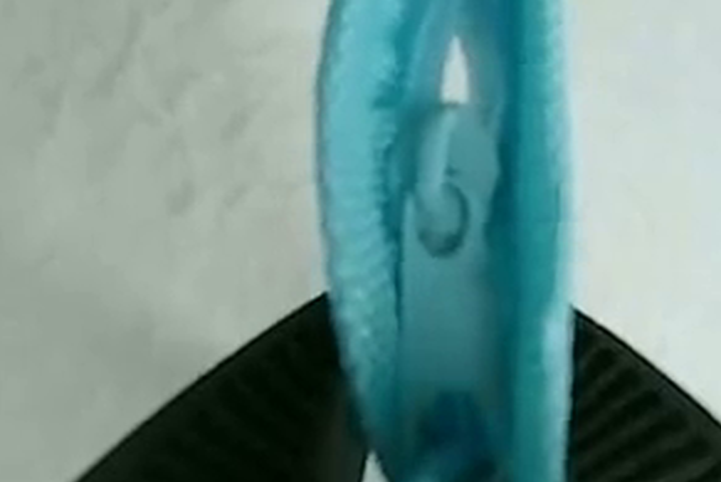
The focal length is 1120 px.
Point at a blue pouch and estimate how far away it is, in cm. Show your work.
Pixel: (443, 194)
Endpoints: (322, 207), (569, 207)
Size in the image = 569 - 322 = 247 px
True size ≈ 2.4 cm
Depth = focal length × true size / size in the image = 1120 × 2.4 / 247 = 10.9 cm
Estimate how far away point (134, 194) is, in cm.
30.0
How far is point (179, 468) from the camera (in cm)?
9.9
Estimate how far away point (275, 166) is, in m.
0.320
